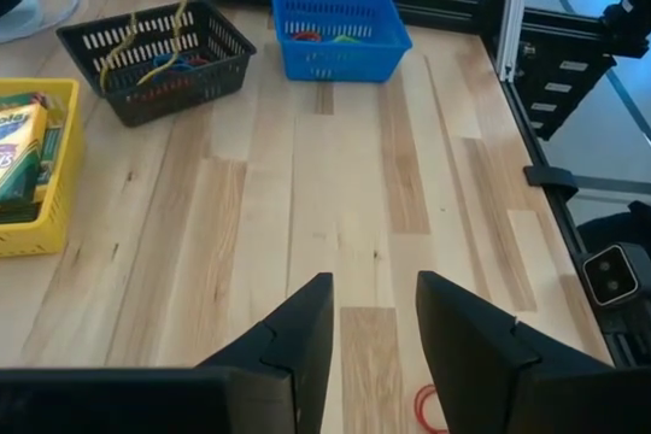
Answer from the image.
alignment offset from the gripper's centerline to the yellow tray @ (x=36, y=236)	Left: 22.4 centimeters; down: 4.7 centimeters
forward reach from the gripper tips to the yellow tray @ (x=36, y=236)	15.2 centimeters
